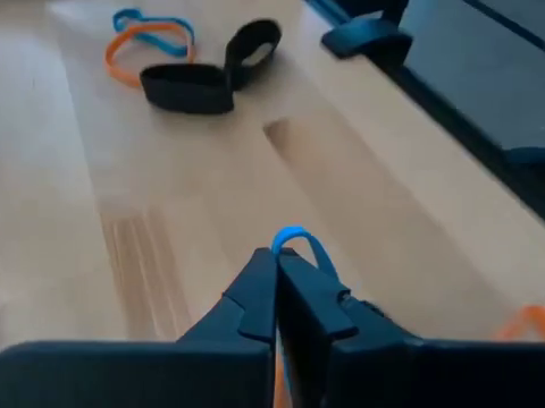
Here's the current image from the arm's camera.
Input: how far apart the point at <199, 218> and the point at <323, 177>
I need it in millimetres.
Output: 64mm
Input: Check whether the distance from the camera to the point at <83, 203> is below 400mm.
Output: yes
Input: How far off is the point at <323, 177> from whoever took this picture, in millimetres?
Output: 185mm
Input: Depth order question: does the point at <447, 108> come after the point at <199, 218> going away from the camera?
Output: yes
